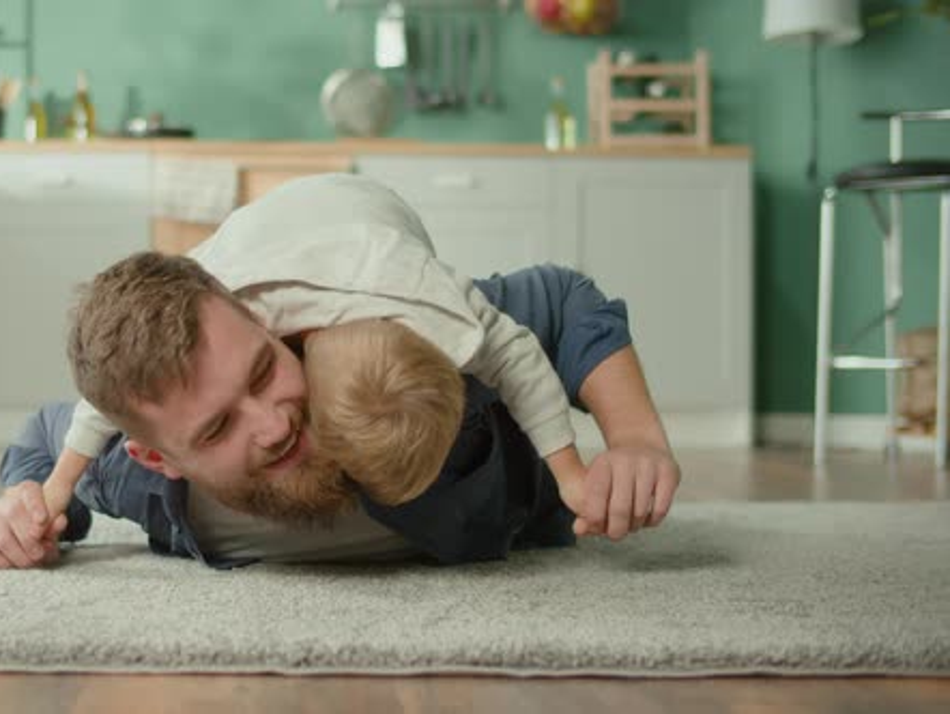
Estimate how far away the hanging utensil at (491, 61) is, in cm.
445.3
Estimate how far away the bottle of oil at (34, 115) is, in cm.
431.2
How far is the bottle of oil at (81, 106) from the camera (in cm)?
433.6
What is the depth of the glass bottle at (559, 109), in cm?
435.2
